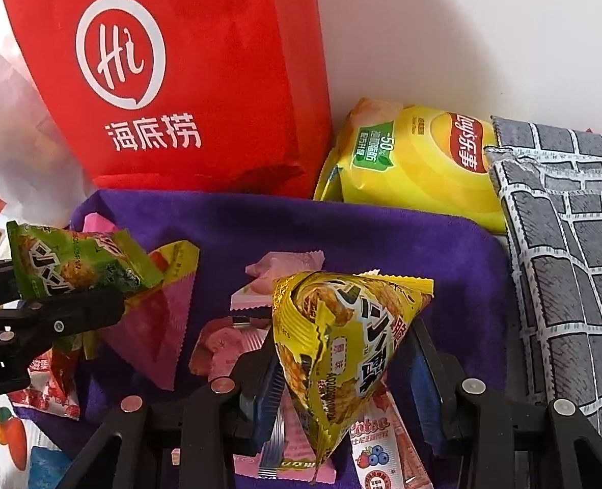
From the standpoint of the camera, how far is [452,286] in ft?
0.548

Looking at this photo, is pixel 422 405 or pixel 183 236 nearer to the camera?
pixel 422 405

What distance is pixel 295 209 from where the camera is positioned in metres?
0.207

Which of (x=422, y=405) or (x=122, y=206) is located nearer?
(x=422, y=405)

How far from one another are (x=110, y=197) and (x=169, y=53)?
0.164 m

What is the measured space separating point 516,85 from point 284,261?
0.844 ft

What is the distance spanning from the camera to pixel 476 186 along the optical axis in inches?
7.64

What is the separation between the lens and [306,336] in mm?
76

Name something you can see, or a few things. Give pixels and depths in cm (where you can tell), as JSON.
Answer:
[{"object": "green packet", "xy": [73, 267]}, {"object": "yellow chip bag", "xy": [419, 165], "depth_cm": 20.2}, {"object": "yellow triangular snack packet", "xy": [348, 348], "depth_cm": 7.6}]

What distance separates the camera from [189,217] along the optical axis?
0.772 ft

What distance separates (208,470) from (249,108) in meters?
0.167

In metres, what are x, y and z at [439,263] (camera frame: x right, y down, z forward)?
(0.084, 0.011, 0.179)

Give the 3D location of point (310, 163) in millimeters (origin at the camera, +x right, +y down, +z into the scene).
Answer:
(6, -55, 209)

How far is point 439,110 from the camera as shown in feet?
0.745

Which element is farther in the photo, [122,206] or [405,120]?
[122,206]

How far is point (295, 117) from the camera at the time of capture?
169 mm

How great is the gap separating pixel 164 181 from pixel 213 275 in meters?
0.088

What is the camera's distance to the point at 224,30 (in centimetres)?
12.6
